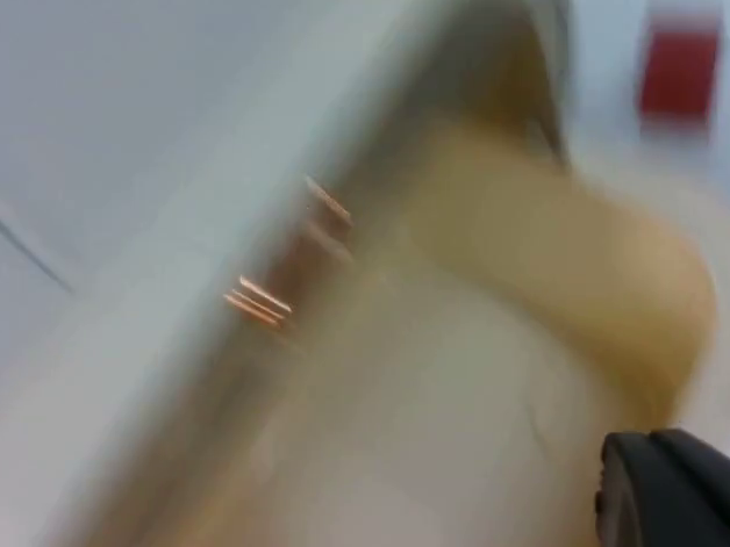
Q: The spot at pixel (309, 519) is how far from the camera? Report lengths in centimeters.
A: From the lens, the spot at pixel (309, 519) is about 43.4 cm away.
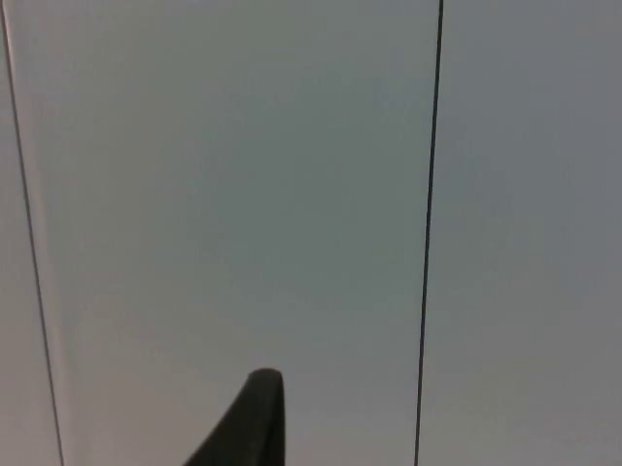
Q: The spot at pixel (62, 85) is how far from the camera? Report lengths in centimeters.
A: From the lens, the spot at pixel (62, 85) is about 53.2 cm away.
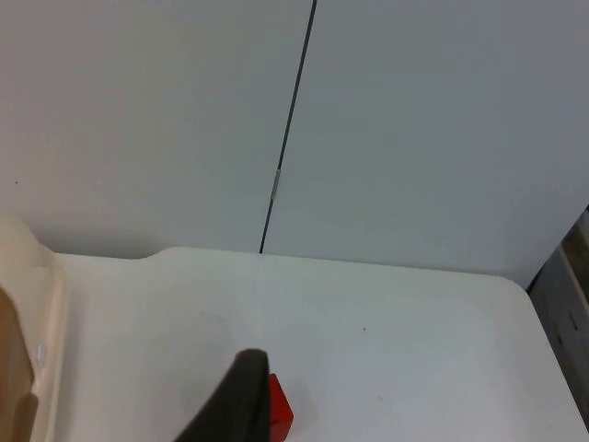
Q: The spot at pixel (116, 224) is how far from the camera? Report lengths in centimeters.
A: From the lens, the spot at pixel (116, 224) is about 68.8 cm away.
